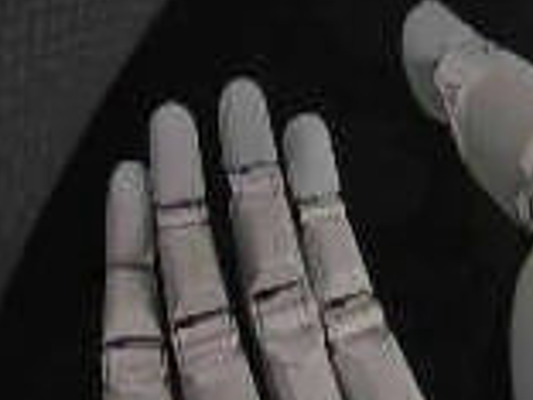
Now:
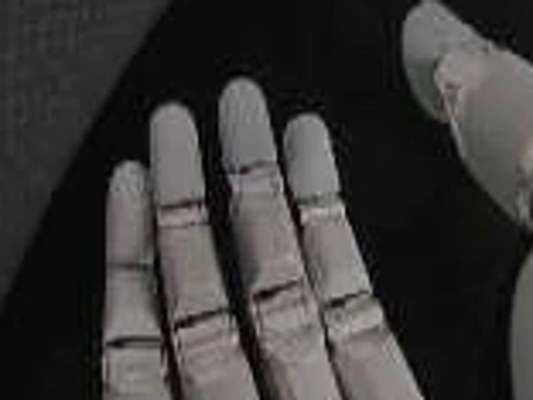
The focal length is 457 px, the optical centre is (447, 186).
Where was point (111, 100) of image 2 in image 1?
[107, 101]
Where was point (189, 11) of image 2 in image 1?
[187, 12]
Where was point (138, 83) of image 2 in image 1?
[136, 84]
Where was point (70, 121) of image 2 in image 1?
[66, 122]
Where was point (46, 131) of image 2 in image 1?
[42, 132]
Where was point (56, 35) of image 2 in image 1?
[52, 36]
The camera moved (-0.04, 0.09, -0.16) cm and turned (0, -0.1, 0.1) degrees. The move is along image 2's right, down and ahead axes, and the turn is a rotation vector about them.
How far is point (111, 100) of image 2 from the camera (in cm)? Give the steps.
Match in image 1: (107, 101)
Lens distortion: too large to triangulate
Depth by eye ≈ 22.6 cm
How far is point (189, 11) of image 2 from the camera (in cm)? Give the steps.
Match in image 1: (187, 12)
Lens distortion: too large to triangulate
Depth by eye ≈ 25.4 cm
